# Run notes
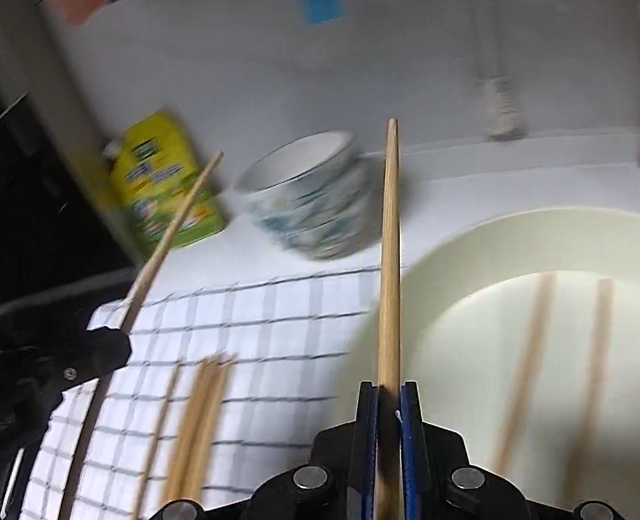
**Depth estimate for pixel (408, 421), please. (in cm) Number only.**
9.5

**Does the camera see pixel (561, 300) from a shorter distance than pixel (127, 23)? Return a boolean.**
true

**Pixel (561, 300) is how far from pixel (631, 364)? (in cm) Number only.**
7.2

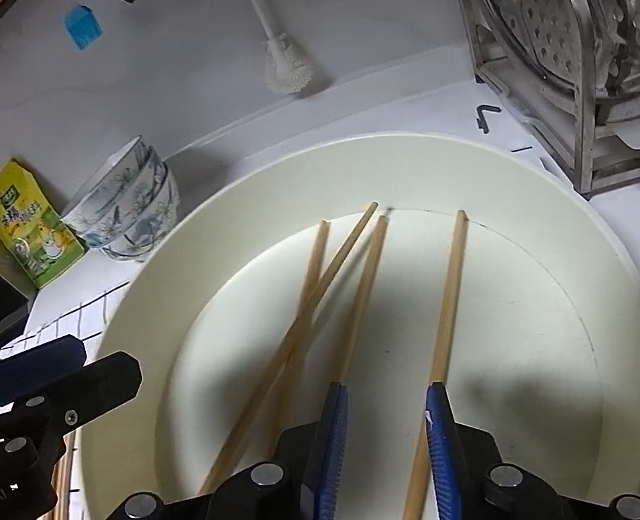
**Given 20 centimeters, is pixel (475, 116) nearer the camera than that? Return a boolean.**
false

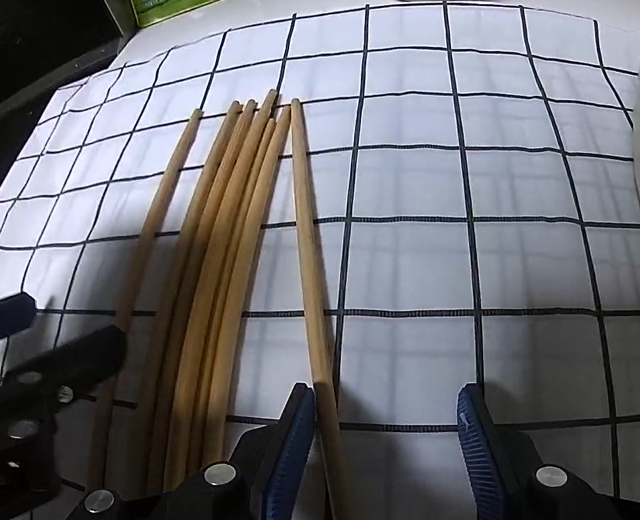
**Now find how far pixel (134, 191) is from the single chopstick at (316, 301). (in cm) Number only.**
12.7

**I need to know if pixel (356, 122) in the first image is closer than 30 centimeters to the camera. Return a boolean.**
false

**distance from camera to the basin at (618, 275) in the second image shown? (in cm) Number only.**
13.4

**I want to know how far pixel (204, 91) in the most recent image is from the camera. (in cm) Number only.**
23.3

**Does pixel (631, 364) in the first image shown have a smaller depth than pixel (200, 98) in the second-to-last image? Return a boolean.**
true

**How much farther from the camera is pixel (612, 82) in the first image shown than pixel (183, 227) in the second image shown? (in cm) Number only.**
7.2

